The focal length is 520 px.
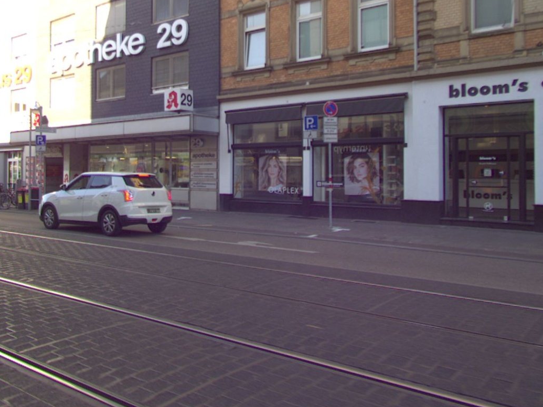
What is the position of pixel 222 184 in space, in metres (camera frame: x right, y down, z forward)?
(-1.91, -0.71, 20.22)

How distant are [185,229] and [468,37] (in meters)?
9.49

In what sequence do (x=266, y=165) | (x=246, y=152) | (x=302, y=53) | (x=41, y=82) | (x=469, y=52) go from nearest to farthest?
(x=469, y=52), (x=302, y=53), (x=266, y=165), (x=246, y=152), (x=41, y=82)

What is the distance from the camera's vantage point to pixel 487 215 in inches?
720

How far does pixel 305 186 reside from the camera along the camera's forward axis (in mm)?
19759

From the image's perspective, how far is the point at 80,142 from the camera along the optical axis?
2257 centimetres

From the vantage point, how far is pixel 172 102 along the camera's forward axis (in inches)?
771

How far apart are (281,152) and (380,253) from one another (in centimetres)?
891

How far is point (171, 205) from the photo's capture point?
12954 millimetres

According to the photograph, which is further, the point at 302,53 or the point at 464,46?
the point at 302,53

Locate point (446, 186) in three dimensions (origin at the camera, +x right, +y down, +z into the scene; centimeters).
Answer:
(494, -51, 1606)

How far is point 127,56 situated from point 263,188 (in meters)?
8.96

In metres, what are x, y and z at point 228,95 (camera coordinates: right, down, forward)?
(-1.65, -4.03, 19.86)

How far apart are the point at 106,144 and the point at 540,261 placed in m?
18.8

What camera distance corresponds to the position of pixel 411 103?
16.2 metres

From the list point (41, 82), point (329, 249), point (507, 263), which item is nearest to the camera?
point (507, 263)

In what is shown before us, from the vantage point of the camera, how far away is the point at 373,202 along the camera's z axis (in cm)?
1754

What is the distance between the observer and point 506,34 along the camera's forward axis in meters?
14.6

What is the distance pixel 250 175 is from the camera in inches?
850

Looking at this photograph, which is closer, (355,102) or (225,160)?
(355,102)

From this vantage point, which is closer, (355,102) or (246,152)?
(355,102)

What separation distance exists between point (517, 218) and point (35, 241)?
14.4 metres

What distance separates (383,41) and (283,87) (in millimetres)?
3623
